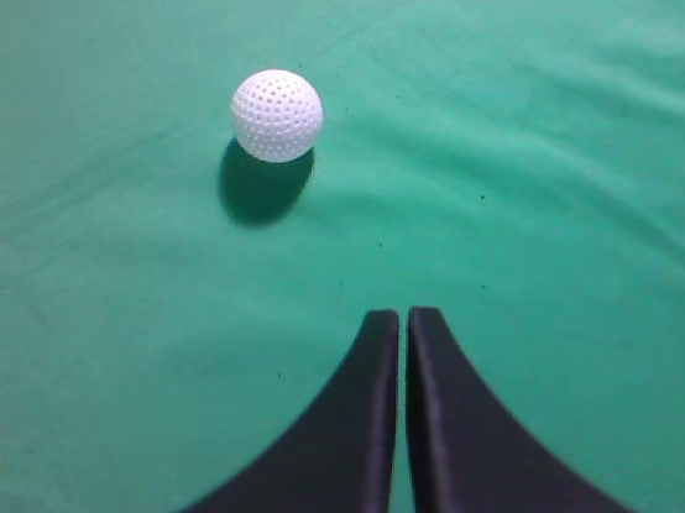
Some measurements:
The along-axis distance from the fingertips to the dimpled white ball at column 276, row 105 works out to 14 cm.
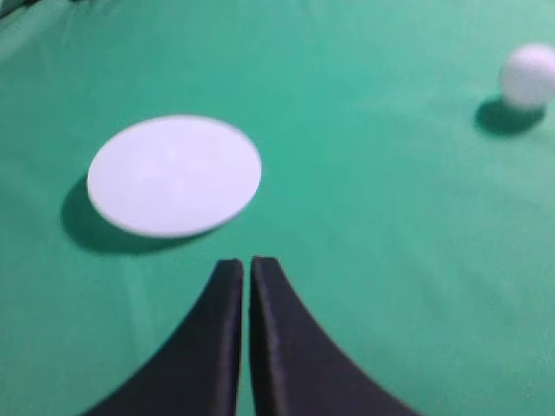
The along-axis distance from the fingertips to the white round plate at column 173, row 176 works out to 22 cm.
